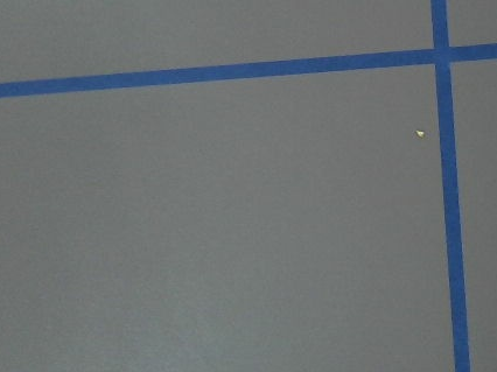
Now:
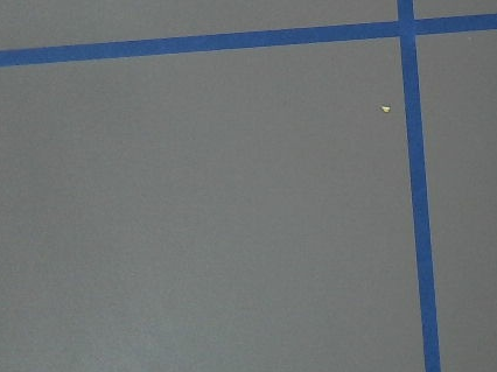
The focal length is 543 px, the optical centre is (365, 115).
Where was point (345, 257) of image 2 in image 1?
[380, 277]
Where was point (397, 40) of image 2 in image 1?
[432, 67]
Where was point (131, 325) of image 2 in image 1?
[177, 337]
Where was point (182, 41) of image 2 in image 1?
[227, 68]
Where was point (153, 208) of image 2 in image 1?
[198, 226]
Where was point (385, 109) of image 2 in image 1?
[420, 133]
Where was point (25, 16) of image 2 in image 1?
[84, 46]
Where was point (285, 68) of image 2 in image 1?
[323, 94]
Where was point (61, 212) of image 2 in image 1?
[114, 228]
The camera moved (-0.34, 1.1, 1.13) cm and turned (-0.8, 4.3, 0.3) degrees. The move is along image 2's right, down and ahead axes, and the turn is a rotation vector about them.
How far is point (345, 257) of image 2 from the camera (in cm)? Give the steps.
Same point in image 1: (380, 277)
Lens distortion: small
Corrected for the turn = (380, 277) rotated by (0.8, -4.3, -0.3) degrees = (340, 269)
Shift in y = 269 − 257 = 12 px
Pixels from centre = 269 − 115 = 154 px
Depth = (focal length × move down − pixels from centre × move ahead) ÷ shift = (543 × 1.1 − 154 × 1.13) ÷ 12 = (597.3 − 174.02) ÷ 12 = 423.28 ÷ 12 = 35.3 cm
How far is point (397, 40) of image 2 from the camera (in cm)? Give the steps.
Same point in image 1: (432, 67)
Lens distortion: small
Corrected for the turn = (432, 67) rotated by (0.8, -4.3, -0.3) degrees = (391, 59)
Shift in y = 59 − 40 = 19 px
Pixels from centre = 59 − 115 = -56 px
Depth = (focal length × move down − pixels from centre × move ahead) ÷ shift = (543 × 1.1 − (-56) × 1.13) ÷ 19 = (597.3 − (-63.28)) ÷ 19 = 660.58 ÷ 19 = 34.8 cm
